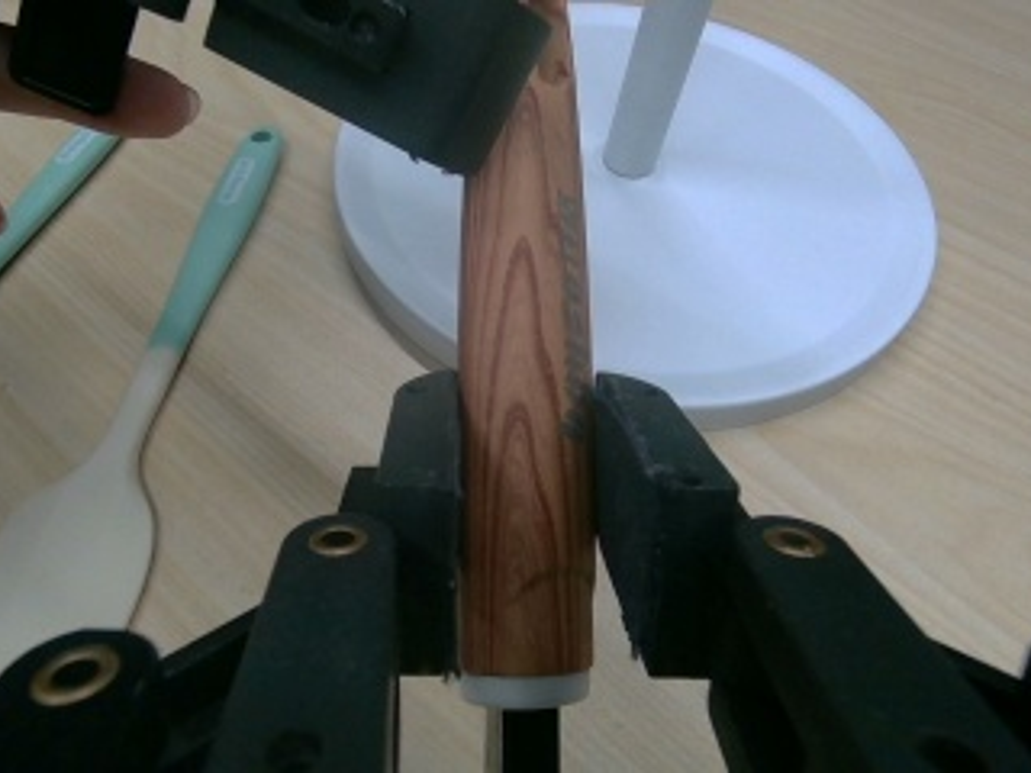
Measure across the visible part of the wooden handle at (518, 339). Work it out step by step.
Physical span ~ 1.6 cm
Endpoints: (458, 340), (587, 339)
Apparent span = sqrt((587 - 458)**2 + (340 - 339)**2) = 129 px
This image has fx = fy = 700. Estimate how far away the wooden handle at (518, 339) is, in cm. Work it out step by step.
Distance = focal length * physical span / apparent span = 700 * 1.6 / 129 = 8.7 cm
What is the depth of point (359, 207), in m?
0.23
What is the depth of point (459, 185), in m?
0.24
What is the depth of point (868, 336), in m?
0.21
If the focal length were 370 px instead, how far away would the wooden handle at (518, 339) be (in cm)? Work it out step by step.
Distance = focal length * physical span / apparent span = 370 * 1.6 / 129 = 4.6 cm
